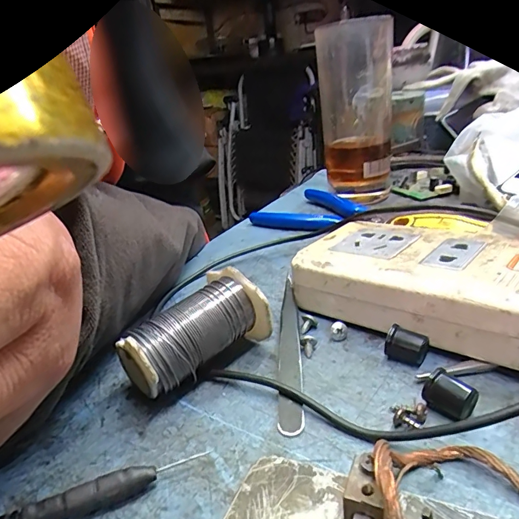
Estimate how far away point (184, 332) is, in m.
0.177
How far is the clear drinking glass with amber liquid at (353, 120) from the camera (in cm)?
37.5
